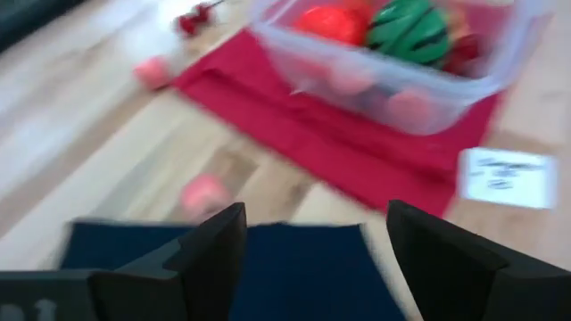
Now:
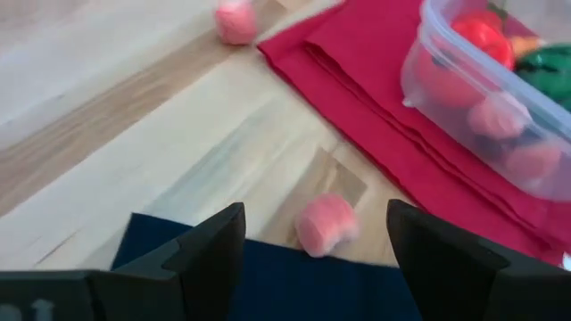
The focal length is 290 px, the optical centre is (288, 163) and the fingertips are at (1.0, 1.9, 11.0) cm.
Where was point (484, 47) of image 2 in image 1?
[324, 30]
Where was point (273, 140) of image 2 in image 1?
[182, 149]
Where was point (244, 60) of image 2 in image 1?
[166, 96]
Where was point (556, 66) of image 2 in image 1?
[401, 14]
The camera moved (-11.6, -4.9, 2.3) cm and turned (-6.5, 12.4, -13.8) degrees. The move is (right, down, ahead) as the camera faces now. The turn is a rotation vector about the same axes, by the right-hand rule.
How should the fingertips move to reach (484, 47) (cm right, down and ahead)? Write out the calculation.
Match in image 1: (324, 30)
Lens distortion: small
With the camera's turn undone = (324, 30) rotated by (6.5, -12.4, 13.8) degrees = (298, -4)
Shift in x = 298 − 484 = -186 px
Pixels from centre = 298 − 288 = 10 px
Depth = (focal length × move right − pixels from centre × move ahead) ÷ shift = (290 × (-11.6) − 10 × 2.3) ÷ (-186) = (-3364 − 23) ÷ (-186) = -3387 ÷ (-186) = 18.2 cm
Right of the camera ≈ 12.5 cm
Down from the camera ≈ -7.4 cm
Offset = (right, down, depth) − fingertips = (12.5, -7.4, 18.2) − (1.0, 1.9, 11.0) = (11.5, -9.3, 7.2) cm
Between the fingers? no
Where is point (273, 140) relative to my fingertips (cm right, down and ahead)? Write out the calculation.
Match in image 1: (182, 149)
Lens distortion: small
With the camera's turn undone = (182, 149) rotated by (6.5, -12.4, 13.8) degrees = (113, 76)
Shift in x = 113 − 273 = -160 px
Pixels from centre = 113 − 288 = -175 px
Depth = (focal length × move right − pixels from centre × move ahead) ÷ shift = (290 × (-11.6) − (-175) × 2.3) ÷ (-160) = (-3364 − (-402.5)) ÷ (-160) = -2961.5 ÷ (-160) = 18.5 cm
Right of the camera = (x − centre x) × depth ÷ focal length = (273 − 288) × 18.5 ÷ 290 = -1.0 cm
Down from the camera = (y − centre y) × depth ÷ focal length = (140 − 163) × 18.5 ÷ 290 = -1.5 cm
Offset = (right, down, depth) − fingertips = (-1.0, -1.5, 18.5) − (1.0, 1.9, 11.0) = (-2.0, -3.4, 7.5) cm
Between the fingers? no
